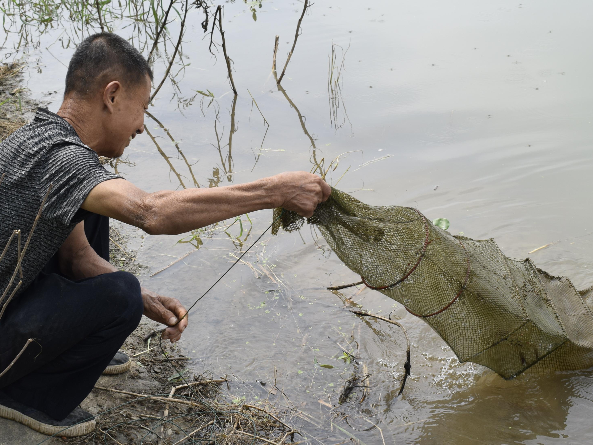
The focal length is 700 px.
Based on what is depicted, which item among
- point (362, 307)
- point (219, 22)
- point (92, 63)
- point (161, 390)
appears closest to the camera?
point (92, 63)

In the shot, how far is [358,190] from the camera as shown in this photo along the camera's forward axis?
14.6ft

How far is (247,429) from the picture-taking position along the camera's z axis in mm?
2632

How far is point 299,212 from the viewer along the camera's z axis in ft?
7.81

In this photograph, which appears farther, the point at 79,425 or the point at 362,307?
the point at 362,307

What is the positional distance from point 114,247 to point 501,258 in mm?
2181

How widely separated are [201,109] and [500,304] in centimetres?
340

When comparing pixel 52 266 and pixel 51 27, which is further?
pixel 51 27

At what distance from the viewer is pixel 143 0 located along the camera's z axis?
22.2 ft

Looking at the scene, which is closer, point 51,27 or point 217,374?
point 217,374

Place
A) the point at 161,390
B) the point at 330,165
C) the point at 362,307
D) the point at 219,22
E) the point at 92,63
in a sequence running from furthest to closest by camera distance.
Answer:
the point at 219,22 > the point at 330,165 > the point at 362,307 > the point at 161,390 > the point at 92,63

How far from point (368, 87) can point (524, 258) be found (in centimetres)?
246

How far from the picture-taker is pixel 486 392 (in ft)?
9.91

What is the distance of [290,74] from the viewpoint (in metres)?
5.84

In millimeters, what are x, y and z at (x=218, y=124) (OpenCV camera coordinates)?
(-590, -740, 5273)

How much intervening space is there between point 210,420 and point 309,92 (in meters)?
3.44

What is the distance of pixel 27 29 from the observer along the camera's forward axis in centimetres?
694

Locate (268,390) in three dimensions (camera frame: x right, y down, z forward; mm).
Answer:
(-120, 698, 2970)

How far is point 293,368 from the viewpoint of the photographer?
3.11m

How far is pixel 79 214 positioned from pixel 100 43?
62 cm

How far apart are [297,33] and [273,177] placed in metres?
3.76

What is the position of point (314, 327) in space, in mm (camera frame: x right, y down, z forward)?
(87, 498, 3393)

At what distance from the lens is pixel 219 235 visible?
13.6 feet
